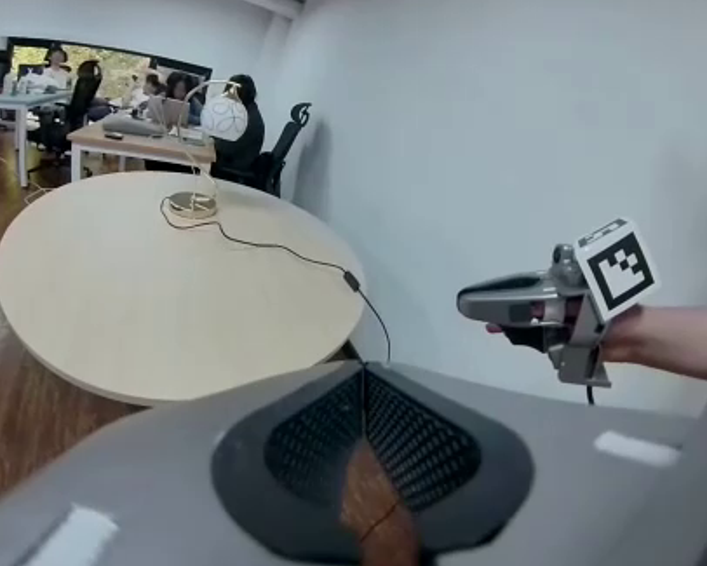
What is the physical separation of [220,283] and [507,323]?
1.697ft

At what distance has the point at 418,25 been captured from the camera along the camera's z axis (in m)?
0.93

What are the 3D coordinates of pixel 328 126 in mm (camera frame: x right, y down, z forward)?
(-178, -1078, 1606)

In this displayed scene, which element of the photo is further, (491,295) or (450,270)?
(450,270)

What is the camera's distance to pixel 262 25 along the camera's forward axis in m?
2.48

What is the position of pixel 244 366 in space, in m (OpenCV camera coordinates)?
(-0.170, 0.136, 0.400)

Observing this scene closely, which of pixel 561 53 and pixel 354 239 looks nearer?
pixel 561 53

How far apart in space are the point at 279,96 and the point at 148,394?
3174 mm

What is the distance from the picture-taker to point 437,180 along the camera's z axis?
3.137ft

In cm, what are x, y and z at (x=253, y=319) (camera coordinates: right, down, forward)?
(-18.9, 7.3, 48.7)

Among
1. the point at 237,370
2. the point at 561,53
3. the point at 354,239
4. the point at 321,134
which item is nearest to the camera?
the point at 237,370

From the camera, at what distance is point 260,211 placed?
2.906 feet

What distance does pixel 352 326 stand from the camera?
0.58 m

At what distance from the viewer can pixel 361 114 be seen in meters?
1.32

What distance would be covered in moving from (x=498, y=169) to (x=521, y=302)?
72.7 centimetres

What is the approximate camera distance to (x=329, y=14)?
5.312ft

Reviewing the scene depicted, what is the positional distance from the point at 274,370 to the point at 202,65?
4147 mm

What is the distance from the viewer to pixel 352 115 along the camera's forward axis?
4.564 feet

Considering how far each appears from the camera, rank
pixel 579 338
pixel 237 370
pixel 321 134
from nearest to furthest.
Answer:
pixel 579 338, pixel 237 370, pixel 321 134

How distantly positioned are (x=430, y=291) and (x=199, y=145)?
58.54 inches

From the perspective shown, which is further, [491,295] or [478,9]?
[478,9]

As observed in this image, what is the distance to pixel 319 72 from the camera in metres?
1.73

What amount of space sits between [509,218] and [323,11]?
2.72 meters
